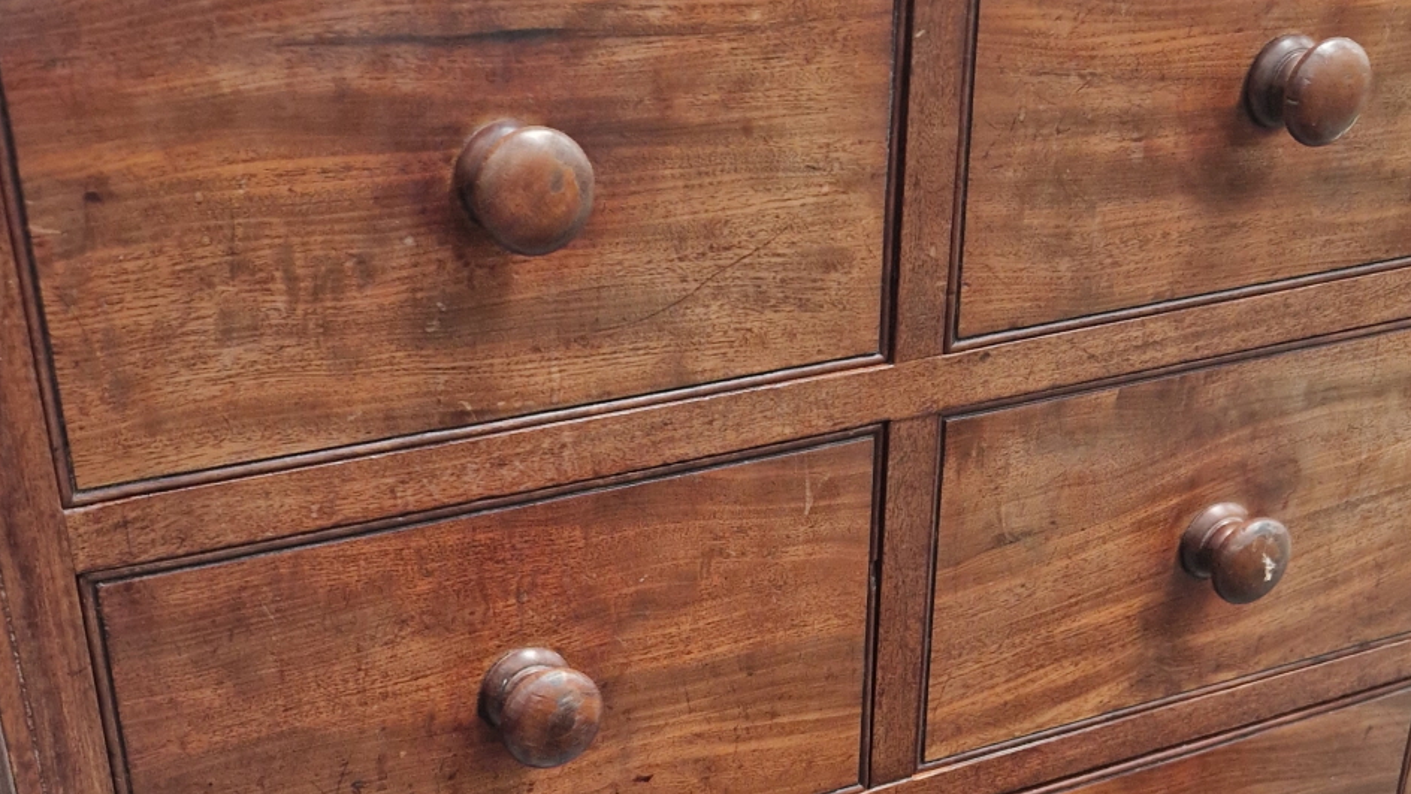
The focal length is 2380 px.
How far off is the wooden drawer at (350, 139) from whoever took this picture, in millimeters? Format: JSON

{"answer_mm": 758}

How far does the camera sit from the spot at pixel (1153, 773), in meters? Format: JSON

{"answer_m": 1.049}

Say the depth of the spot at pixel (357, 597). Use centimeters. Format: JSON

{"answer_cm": 82.4}

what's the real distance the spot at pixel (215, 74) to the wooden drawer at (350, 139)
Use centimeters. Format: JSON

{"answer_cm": 4.8}

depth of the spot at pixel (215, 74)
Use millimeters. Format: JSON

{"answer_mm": 733}

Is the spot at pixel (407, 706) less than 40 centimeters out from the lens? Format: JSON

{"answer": false}

